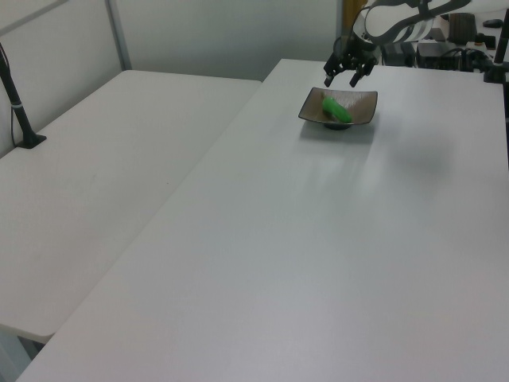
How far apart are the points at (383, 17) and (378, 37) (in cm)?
4.7
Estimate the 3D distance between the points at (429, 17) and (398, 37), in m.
0.099
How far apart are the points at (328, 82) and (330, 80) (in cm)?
0.8
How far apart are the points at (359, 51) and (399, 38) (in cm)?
17.2
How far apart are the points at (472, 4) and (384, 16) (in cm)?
18.5
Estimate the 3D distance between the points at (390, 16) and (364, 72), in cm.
32.4
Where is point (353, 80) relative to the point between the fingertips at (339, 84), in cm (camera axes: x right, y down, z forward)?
4.2, -1.4, 1.1
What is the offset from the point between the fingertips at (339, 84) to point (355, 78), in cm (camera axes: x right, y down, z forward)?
4.7, -1.9, 0.0
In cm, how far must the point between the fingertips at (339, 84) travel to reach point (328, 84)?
5.1
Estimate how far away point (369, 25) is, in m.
1.127
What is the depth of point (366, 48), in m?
1.288
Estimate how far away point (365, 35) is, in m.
1.257
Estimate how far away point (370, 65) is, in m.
1.383
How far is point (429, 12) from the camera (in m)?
1.031
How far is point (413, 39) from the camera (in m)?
1.178
